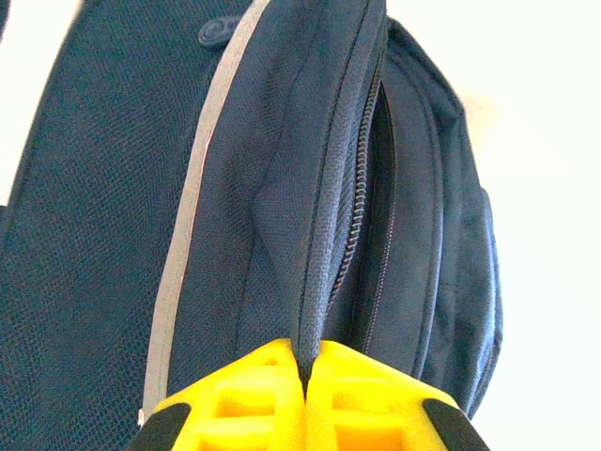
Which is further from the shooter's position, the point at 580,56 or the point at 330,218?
the point at 580,56

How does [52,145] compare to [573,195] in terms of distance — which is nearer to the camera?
[52,145]

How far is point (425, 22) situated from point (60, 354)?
0.322 metres

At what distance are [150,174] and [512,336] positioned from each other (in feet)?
0.906

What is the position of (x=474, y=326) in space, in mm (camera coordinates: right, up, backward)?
(86, -50, -181)

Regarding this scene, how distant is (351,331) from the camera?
141 millimetres

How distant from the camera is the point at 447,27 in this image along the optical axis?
0.291m

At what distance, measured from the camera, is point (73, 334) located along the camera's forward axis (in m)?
0.149

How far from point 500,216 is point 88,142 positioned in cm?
27.9

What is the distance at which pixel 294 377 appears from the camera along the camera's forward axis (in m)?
0.072

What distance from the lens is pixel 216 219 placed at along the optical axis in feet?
0.432

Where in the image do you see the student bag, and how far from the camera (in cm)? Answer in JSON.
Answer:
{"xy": [103, 207], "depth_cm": 16.0}

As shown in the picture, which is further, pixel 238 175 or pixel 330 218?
pixel 238 175

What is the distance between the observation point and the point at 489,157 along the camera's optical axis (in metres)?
0.286

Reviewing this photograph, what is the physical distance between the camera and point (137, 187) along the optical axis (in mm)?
161

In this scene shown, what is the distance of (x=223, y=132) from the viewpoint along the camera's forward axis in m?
0.137

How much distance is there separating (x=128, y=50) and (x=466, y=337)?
0.716ft

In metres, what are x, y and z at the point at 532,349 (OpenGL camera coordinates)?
(0.177, -0.095, -0.279)
